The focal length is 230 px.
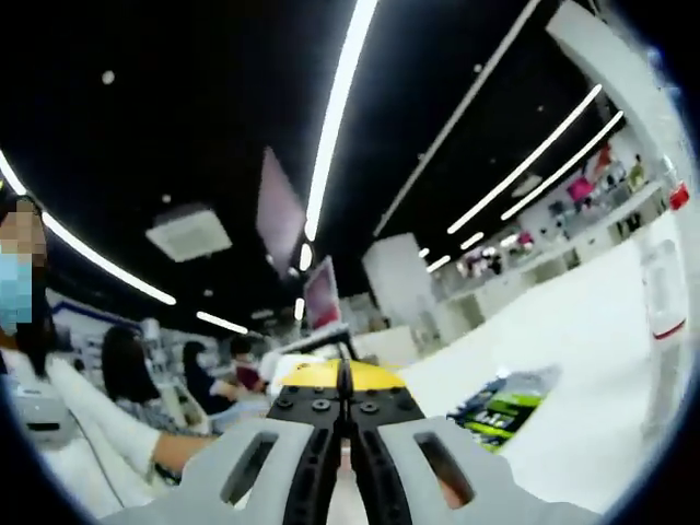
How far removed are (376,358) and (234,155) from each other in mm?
2301

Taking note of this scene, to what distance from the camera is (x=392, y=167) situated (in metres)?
2.968

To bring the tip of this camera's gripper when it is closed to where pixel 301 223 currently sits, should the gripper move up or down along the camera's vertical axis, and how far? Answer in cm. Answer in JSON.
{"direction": "up", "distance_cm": 17.7}

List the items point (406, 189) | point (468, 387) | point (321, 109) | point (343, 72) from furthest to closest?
point (406, 189)
point (321, 109)
point (343, 72)
point (468, 387)

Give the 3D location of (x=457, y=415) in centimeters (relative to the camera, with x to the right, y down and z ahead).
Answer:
(13.6, 19.2, 21.7)

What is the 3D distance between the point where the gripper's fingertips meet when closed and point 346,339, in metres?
0.787

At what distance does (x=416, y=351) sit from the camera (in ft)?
6.299

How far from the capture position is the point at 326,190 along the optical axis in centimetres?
303.4

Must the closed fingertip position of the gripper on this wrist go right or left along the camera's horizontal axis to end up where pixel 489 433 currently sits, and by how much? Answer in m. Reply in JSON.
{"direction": "right", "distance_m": 0.128}

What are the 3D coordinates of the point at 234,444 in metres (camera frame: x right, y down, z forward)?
(-0.033, 0.053, 0.045)

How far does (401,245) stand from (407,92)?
9.933 ft

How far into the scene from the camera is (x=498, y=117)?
2.222 m

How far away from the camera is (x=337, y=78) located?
1361mm

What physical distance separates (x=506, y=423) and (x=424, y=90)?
2.687 metres

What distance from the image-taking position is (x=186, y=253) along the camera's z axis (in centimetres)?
255.2

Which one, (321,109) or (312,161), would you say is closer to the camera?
(321,109)

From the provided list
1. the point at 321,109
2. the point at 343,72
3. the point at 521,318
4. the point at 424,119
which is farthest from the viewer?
the point at 424,119

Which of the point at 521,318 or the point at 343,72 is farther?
the point at 343,72

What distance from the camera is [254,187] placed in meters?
2.392

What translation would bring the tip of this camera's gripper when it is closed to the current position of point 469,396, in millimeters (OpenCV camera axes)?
(162, 138, 128)

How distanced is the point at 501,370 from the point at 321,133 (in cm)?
222.1

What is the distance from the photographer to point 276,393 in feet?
0.678

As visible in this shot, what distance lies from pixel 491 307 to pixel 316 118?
2775 millimetres

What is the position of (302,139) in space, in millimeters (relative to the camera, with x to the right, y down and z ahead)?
(-454, -1215, 2062)

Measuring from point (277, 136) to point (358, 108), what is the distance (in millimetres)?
853

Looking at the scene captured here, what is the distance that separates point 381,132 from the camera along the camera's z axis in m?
2.359

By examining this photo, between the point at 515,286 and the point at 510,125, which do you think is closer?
the point at 515,286
